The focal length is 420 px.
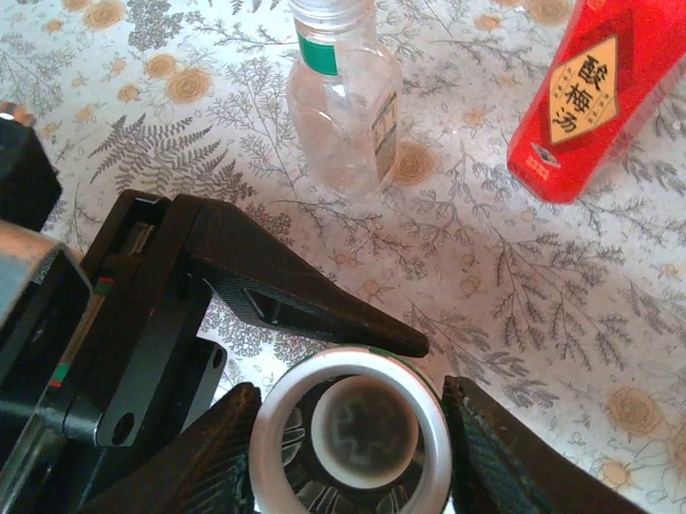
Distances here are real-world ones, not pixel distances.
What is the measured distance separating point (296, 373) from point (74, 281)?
1.76 inches

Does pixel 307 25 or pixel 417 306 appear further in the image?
pixel 417 306

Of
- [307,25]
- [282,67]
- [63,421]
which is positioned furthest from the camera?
[282,67]

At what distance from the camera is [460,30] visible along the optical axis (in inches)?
14.56

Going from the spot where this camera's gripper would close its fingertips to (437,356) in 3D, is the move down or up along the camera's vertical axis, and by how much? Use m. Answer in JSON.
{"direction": "down", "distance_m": 0.029}

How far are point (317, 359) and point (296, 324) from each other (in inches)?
1.54

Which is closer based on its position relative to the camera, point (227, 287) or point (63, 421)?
point (63, 421)

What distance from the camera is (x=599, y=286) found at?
0.276m

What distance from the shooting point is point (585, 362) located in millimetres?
259

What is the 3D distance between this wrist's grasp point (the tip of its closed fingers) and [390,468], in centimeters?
1.6

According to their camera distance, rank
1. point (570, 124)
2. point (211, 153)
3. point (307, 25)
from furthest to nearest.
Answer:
point (211, 153) > point (570, 124) > point (307, 25)

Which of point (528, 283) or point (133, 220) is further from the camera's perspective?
point (528, 283)

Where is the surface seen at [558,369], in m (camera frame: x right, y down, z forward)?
(0.134, 0.068, 0.259)

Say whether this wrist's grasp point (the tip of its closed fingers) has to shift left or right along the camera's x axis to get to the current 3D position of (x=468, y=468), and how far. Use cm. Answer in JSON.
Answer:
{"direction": "right", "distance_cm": 2.2}

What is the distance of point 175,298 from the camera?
118 millimetres

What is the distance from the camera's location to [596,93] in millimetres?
209

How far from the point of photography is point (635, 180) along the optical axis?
0.301m

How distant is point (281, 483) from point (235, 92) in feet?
1.164

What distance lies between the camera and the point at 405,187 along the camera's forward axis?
0.317 meters

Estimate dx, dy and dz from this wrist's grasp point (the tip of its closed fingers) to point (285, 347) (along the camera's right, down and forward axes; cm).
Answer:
(-4.2, 2.6, 18.5)

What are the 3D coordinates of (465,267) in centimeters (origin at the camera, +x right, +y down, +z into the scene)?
(8.4, 0.4, 29.0)

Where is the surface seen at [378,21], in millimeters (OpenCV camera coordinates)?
(32, -221, 383)

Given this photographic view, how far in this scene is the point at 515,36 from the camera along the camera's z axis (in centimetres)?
36.1

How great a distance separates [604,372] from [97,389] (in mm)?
273

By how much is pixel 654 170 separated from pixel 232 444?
35.1 centimetres

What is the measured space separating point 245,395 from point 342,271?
21.5 centimetres

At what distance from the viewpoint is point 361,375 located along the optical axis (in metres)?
0.088
